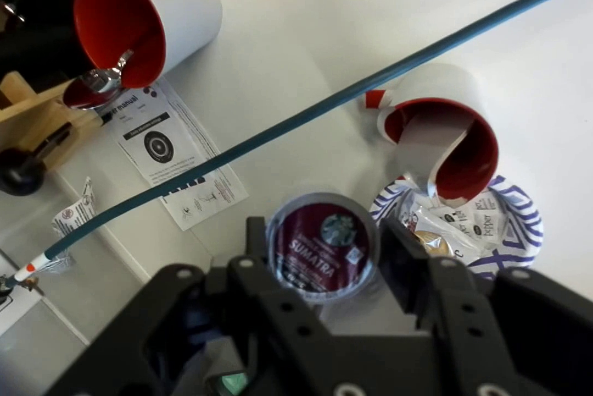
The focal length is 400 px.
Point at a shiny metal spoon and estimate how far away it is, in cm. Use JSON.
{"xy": [91, 91], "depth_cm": 32.8}
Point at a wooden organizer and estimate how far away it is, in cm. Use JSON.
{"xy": [21, 114], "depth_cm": 36.4}
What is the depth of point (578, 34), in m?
0.296
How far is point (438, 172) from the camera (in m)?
0.324
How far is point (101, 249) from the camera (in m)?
0.672
